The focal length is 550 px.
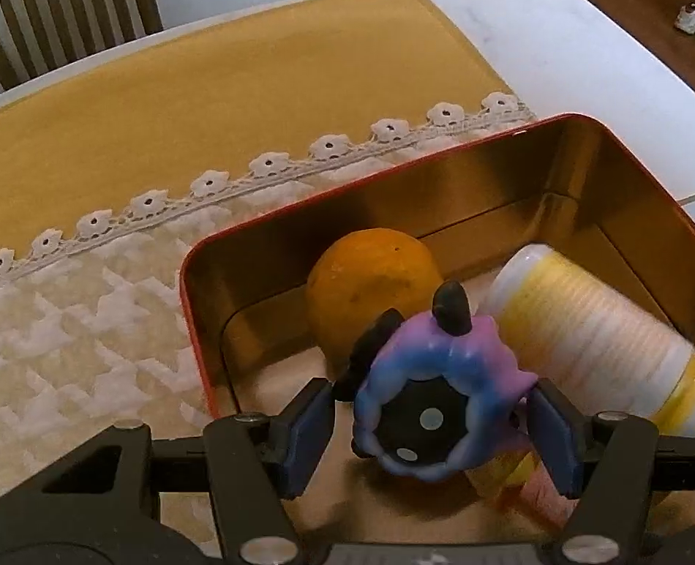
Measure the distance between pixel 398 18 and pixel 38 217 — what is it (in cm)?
27.7

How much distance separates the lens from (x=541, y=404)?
12.2cm

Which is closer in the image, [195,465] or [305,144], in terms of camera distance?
[195,465]

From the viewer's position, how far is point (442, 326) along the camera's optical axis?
13.8 cm

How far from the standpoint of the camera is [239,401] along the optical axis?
0.726 ft

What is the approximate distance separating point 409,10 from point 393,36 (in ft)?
0.12

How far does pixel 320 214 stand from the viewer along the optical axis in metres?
0.20

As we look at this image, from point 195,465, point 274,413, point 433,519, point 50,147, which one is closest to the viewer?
point 195,465

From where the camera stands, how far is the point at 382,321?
151 millimetres

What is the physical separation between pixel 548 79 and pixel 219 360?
0.26 m

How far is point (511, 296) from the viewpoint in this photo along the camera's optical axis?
0.18 metres

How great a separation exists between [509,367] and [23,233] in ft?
0.95

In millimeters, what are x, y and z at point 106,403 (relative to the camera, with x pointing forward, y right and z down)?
(230, -112, 55)

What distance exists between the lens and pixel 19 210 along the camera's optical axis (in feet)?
0.99

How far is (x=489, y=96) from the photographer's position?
308 mm

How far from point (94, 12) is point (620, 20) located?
1.66 meters

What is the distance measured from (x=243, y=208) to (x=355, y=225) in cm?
8.7

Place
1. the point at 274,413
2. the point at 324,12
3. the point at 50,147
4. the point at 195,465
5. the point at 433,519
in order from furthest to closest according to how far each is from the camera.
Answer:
the point at 324,12 → the point at 50,147 → the point at 274,413 → the point at 433,519 → the point at 195,465

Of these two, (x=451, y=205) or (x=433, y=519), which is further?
(x=451, y=205)

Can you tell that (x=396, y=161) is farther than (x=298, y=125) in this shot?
No

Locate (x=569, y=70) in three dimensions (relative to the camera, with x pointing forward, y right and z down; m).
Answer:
(0.322, 0.144, -0.141)

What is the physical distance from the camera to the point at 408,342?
13.7 centimetres

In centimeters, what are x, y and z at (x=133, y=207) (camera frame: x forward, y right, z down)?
(28.7, -12.0, -4.0)
